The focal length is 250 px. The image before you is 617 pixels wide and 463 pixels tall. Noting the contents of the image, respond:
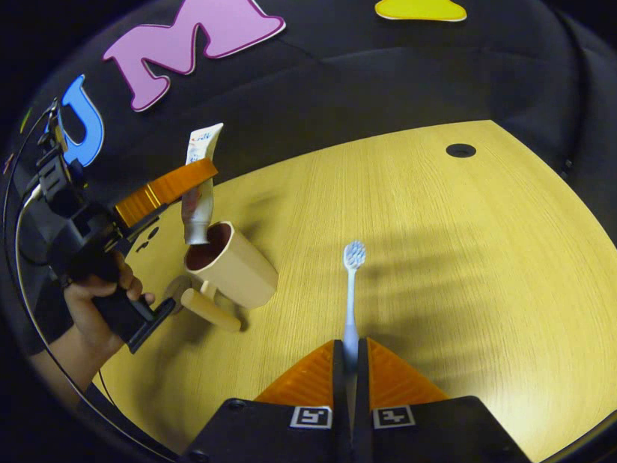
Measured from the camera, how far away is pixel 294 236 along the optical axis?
35.2 cm

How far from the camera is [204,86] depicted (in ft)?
1.148

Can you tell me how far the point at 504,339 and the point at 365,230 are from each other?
0.722 feet

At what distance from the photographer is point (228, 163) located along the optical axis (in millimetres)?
555

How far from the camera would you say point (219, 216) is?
508mm

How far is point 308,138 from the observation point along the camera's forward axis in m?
0.487

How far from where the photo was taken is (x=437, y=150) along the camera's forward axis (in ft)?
1.187

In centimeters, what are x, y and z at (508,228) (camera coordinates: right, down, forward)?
(23.0, -0.7, 20.9)

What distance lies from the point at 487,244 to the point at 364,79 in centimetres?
37.3

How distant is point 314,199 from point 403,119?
10.66 inches

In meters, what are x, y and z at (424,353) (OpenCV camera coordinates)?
(0.098, 0.123, 0.168)

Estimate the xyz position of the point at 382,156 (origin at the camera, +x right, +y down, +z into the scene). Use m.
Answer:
(0.132, -0.160, 0.413)

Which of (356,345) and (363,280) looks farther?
(363,280)

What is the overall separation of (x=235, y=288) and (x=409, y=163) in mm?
341

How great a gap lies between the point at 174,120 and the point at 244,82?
0.615 ft

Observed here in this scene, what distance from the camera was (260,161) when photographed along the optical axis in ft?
1.808

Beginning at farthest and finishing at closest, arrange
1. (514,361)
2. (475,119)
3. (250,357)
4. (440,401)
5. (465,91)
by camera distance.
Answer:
1. (475,119)
2. (465,91)
3. (250,357)
4. (514,361)
5. (440,401)

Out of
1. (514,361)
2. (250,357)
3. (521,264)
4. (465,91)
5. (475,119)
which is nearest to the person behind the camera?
(514,361)

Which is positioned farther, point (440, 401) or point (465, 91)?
point (465, 91)

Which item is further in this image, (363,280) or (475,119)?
(475,119)

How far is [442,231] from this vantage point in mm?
250

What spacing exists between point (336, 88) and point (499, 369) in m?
0.514

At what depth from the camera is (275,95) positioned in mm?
386
